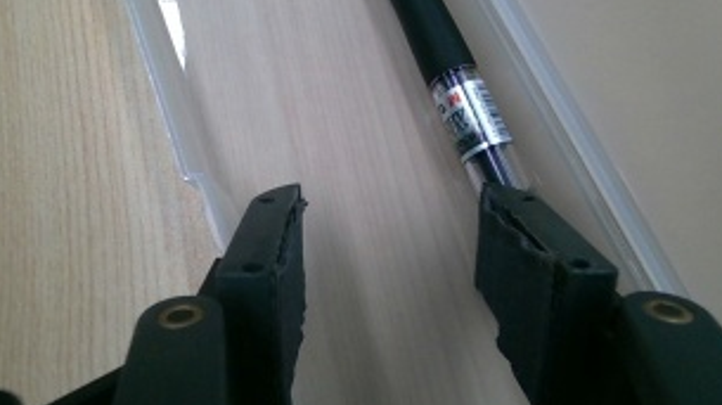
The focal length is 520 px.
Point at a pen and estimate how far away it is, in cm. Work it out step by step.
Position in the image: (460, 95)
Edge pixels: (418, 63), (463, 42)
Apparent size = sqrt((463 - 418)**2 + (63 - 42)**2) = 50 px
True size ~ 1.1 cm
Depth = focal length * true size / apparent size = 520 * 1.1 / 50 = 11.4 cm
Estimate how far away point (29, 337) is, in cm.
11.0
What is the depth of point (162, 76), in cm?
12.6
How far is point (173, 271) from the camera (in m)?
0.113
